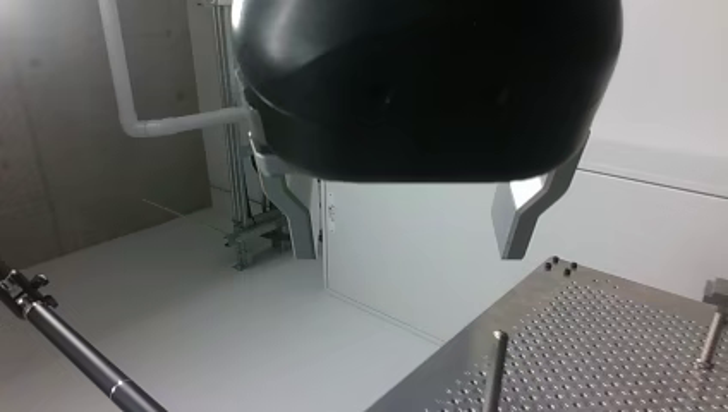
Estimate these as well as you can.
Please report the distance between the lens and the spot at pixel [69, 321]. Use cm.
Approx. 186.3 centimeters
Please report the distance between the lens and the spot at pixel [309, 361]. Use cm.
Approx. 166.7 centimeters
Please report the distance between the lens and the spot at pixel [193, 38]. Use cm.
Approx. 245.1 centimeters
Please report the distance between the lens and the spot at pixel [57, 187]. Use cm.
Approx. 224.8 centimeters
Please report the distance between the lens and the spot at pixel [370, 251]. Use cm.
Approx. 181.6 centimeters
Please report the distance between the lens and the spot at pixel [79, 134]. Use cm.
Approx. 225.6 centimeters
